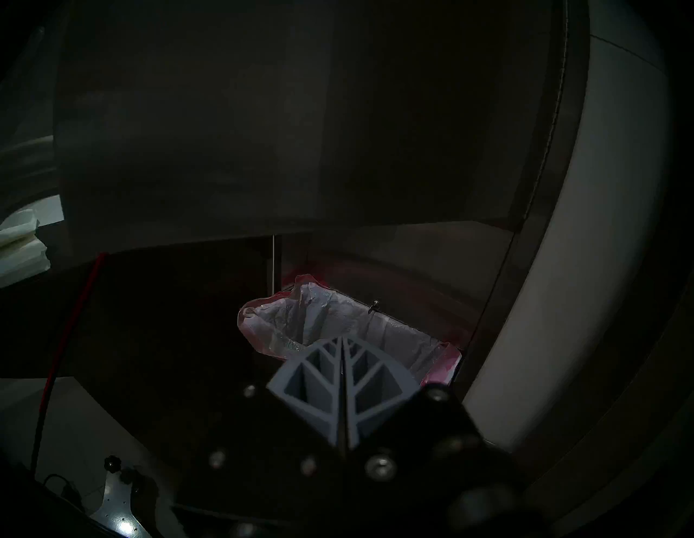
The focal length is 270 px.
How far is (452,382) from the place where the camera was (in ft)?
1.40

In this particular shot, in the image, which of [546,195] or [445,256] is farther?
[445,256]

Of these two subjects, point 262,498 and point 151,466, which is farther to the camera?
point 151,466

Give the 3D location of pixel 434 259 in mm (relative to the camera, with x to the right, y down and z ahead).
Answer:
(165, -14, 468)

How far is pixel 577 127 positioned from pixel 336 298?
0.51 meters

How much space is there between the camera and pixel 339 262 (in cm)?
60.4

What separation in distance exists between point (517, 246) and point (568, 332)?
12.9 cm

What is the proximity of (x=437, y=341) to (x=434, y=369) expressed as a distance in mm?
69

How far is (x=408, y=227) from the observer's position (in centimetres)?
48.4

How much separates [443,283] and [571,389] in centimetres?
25.5

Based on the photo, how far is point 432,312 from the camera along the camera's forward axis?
496mm

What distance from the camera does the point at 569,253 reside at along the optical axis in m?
0.27

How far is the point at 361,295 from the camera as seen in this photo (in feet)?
1.93

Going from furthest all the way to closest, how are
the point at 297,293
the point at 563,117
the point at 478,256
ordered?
the point at 297,293, the point at 478,256, the point at 563,117

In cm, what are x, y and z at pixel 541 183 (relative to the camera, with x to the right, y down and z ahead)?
(22.2, -9.4, 26.5)

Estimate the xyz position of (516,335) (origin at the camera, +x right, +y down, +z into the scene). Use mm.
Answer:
(237, 94, 335)

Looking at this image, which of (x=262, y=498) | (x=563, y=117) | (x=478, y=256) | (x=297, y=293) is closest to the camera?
(x=262, y=498)

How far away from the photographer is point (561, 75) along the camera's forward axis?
0.695 ft

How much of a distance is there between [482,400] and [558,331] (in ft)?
0.57

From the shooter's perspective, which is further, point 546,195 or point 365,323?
point 365,323

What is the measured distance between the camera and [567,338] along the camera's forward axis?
293 mm

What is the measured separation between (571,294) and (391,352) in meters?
0.35

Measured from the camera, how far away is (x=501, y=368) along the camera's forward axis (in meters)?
0.36
